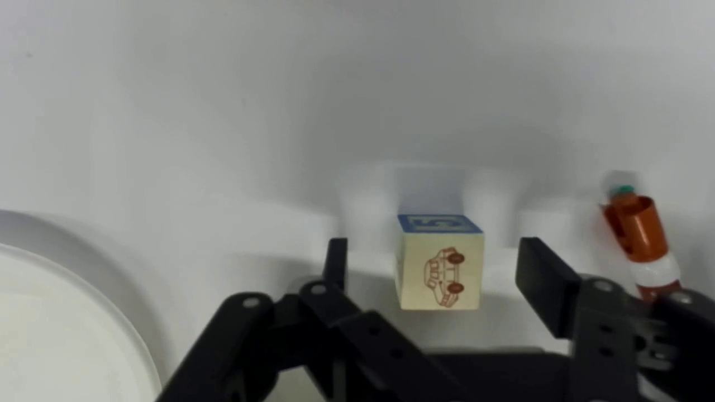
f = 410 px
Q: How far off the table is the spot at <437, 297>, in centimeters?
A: 2.5 cm
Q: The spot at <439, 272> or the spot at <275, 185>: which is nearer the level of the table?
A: The spot at <275, 185>
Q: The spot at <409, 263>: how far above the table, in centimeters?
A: 2.5 cm
